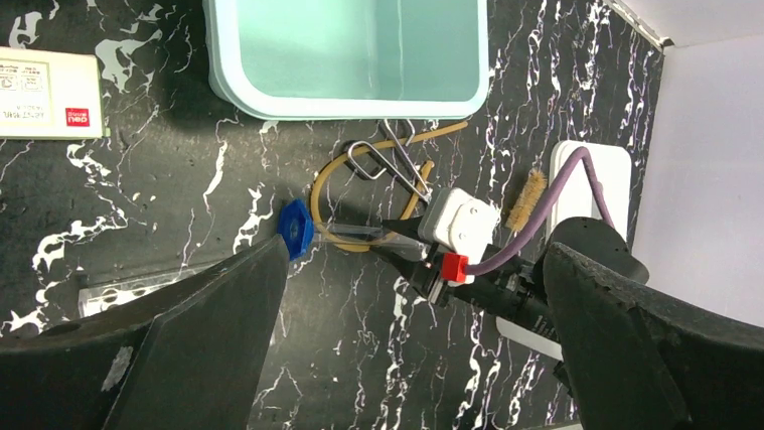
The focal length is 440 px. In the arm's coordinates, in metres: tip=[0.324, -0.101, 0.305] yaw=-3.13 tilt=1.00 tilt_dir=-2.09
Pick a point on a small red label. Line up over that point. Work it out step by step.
Small red label: pixel (75, 113)
Spot straight below the gripper: (210, 194)
Offset right in the picture ≈ -0.091 m
Offset up in the picture ≈ 0.061 m
Picture right, in the arm's axes = (cos(yaw), sin(yaw)) = (cos(-3.13), sin(-3.13)) = (-1.000, -0.012)
Picture up, in the arm's axes = (-sin(yaw), cos(yaw)) = (0.012, -1.000)
Move = offset right × picture right + offset up × picture up = -0.091 × (-1.000, -0.012) + 0.061 × (0.012, -1.000) = (0.092, -0.060) m
Target = tip + move = (0.324, -0.101) + (0.092, -0.060) = (0.416, -0.161) m
Length of the move = √(0.092² + (-0.060)²) = 0.110 m
Already lined up (within 0.02 m)? 0.110 ≥ 0.02, so no
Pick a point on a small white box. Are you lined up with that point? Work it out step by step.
Small white box: pixel (48, 80)
Spot straight below the gripper: (210, 194)
Offset right in the picture ≈ -0.104 m
Offset up in the picture ≈ 0.081 m
Picture right, in the arm's axes = (cos(yaw), sin(yaw)) = (cos(-3.13), sin(-3.13)) = (-1.000, -0.012)
Picture up, in the arm's axes = (-sin(yaw), cos(yaw)) = (0.012, -1.000)
Move = offset right × picture right + offset up × picture up = -0.104 × (-1.000, -0.012) + 0.081 × (0.012, -1.000) = (0.105, -0.080) m
Target = tip + move = (0.324, -0.101) + (0.105, -0.080) = (0.429, -0.181) m
Length of the move = √(0.105² + (-0.080)²) = 0.132 m
Lined up (within 0.02 m)? 0.132 ≥ 0.02, so no
